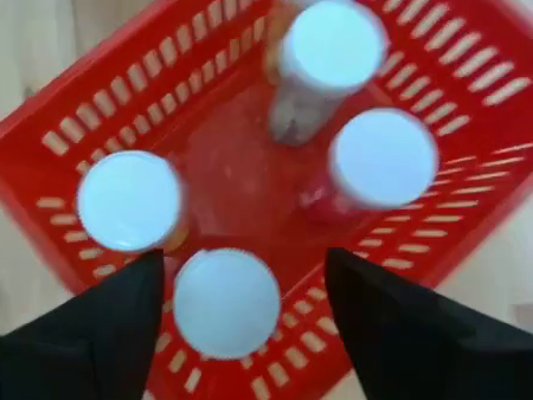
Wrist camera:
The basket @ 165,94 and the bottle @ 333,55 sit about 7 cm from each other.
